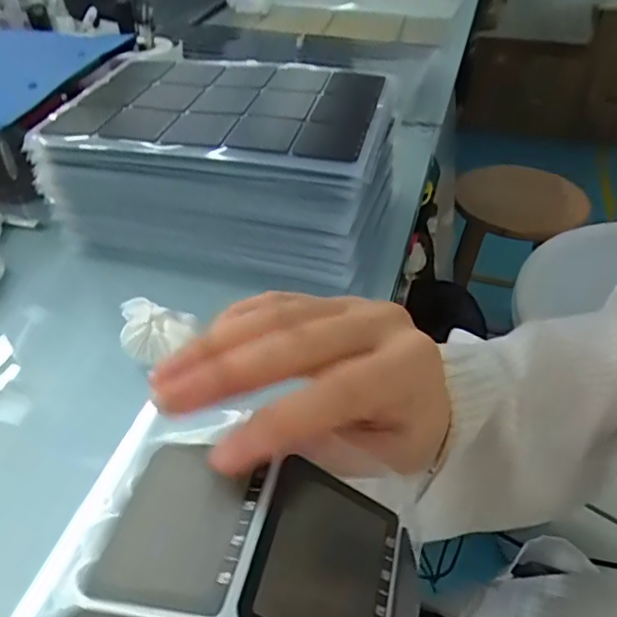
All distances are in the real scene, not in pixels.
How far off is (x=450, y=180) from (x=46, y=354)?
32.97 inches

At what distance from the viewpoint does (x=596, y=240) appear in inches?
33.54

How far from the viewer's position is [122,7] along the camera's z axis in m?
0.723

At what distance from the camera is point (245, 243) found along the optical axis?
469 millimetres

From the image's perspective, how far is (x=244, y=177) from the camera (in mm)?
433

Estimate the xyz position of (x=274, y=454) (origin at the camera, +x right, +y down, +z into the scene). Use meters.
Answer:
(-0.011, 0.048, 0.189)

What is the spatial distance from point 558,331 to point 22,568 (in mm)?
544

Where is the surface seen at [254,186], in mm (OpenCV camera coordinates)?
(-41, -92, 435)

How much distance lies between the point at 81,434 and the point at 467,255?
3.198 feet

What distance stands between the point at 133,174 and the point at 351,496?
1.139ft

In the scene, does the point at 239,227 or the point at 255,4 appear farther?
the point at 255,4

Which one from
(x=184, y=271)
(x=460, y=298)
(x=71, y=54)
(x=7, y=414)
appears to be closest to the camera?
(x=184, y=271)

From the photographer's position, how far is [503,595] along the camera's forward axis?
0.418 metres

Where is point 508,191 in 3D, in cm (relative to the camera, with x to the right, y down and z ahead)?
(43.4, -25.5, 124.6)

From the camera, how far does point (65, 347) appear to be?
57.0cm

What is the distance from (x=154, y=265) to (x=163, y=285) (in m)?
0.021

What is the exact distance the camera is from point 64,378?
22.85 inches

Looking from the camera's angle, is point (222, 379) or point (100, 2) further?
point (100, 2)

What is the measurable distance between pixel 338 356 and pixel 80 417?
0.468m

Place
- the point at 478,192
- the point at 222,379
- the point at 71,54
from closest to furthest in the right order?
the point at 222,379, the point at 71,54, the point at 478,192

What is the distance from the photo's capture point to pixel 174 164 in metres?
0.444

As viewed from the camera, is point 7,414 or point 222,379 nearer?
point 222,379

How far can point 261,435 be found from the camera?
0.188 meters
